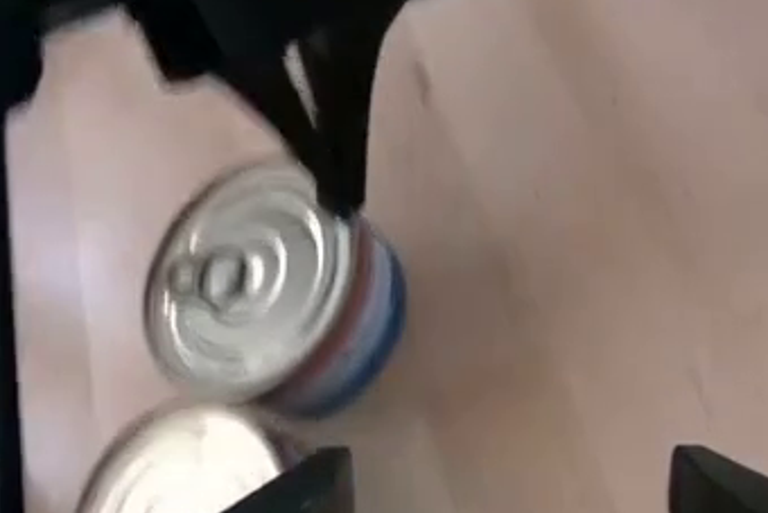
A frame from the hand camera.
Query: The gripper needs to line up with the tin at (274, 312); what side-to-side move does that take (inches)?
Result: 2.5 to the left
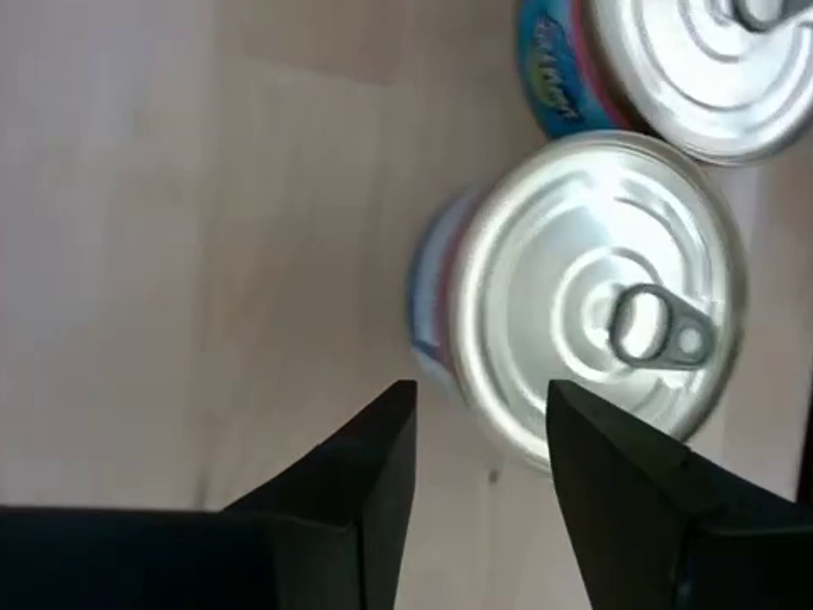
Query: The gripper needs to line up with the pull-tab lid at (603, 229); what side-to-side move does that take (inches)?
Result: 1.3 to the right
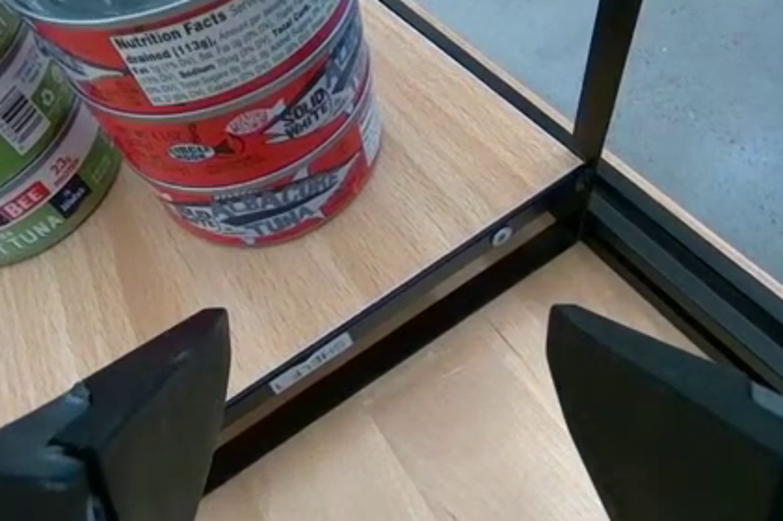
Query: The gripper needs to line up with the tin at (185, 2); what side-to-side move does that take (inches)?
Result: 1.6 to the left
